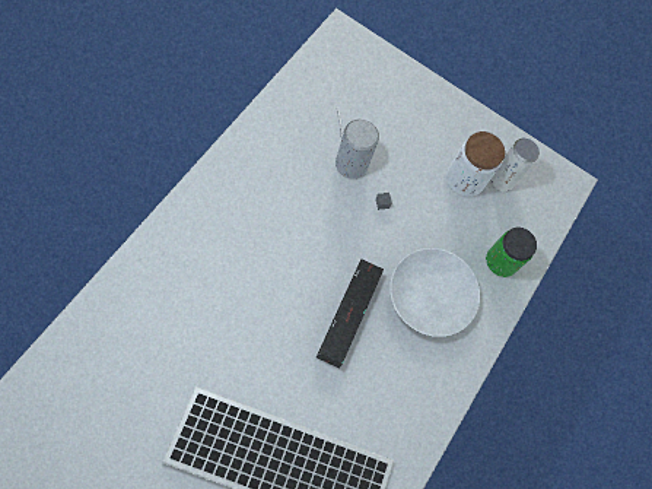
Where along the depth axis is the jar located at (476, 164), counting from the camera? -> 1.28 m
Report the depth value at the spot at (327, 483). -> 1.14 m
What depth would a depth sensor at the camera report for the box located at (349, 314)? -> 1.23 m
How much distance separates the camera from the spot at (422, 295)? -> 1.30 m
